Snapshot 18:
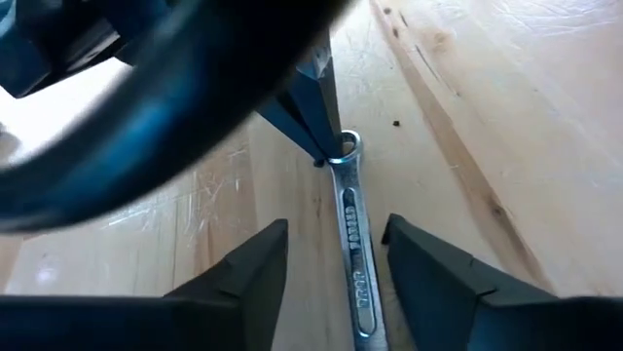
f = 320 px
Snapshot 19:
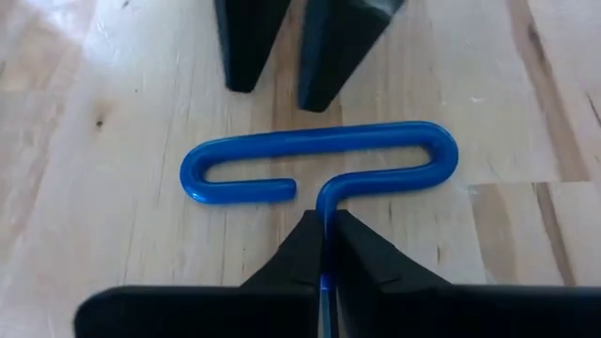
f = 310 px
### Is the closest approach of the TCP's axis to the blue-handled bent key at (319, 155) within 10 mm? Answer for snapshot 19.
No

